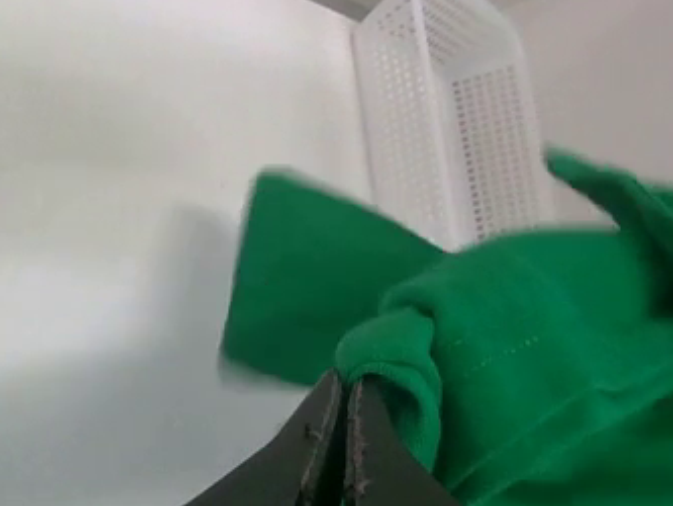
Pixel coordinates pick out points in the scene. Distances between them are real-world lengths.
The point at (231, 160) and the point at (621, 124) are 0.49 meters apart.
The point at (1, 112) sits 0.50 meters from the camera.
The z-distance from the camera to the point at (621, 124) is 0.91 meters.
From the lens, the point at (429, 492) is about 0.09 meters away.
